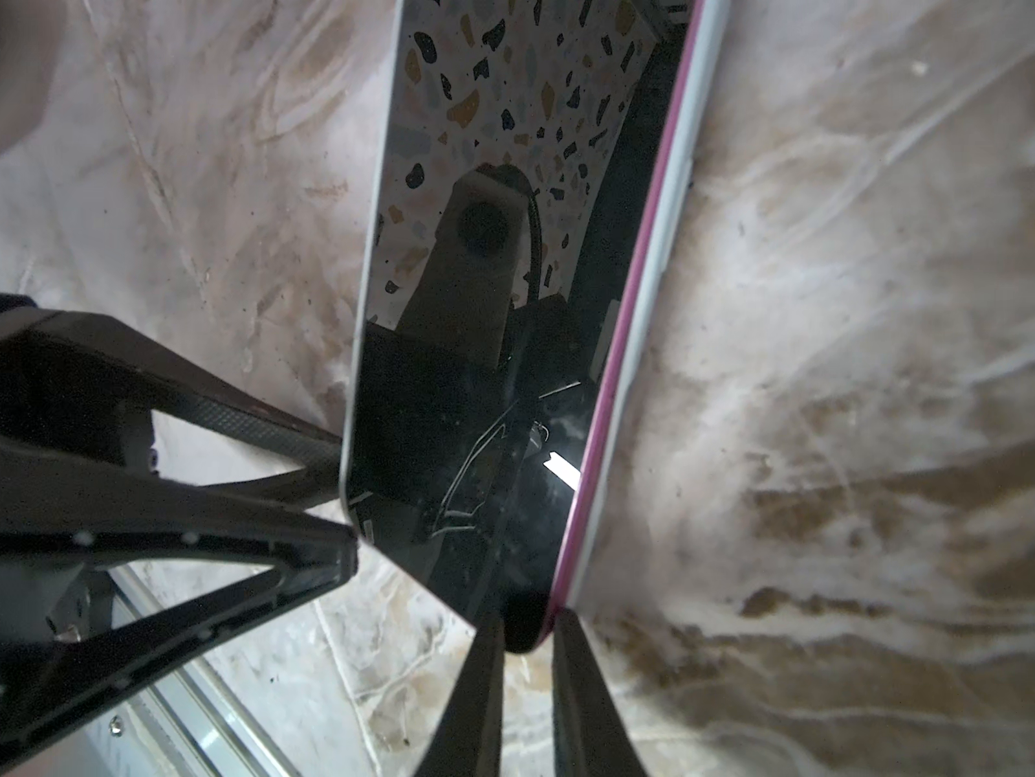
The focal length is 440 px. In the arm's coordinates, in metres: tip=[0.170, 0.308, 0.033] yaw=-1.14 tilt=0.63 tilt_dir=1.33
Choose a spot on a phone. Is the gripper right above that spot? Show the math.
Phone: at (549, 101)
Going straight down, the gripper lands at: (538, 620)
Gap right in the picture ≈ 0.003 m
Gap up in the picture ≈ 0.104 m
Picture right, in the arm's axes = (cos(yaw), sin(yaw)) = (cos(-1.14), sin(-1.14)) = (0.418, -0.909)
Picture up, in the arm's axes = (-sin(yaw), cos(yaw)) = (0.909, 0.418)
Move = gap right × picture right + gap up × picture up = 0.003 × (0.418, -0.909) + 0.104 × (0.909, 0.418) = (0.096, 0.041) m
Goal = tip + move = (0.170, 0.308) + (0.096, 0.041) = (0.266, 0.349) m
Distance to move = √(0.096² + 0.041²) = 0.104 m
Lined up (within 0.02 m)? 0.104 ≥ 0.02, so no
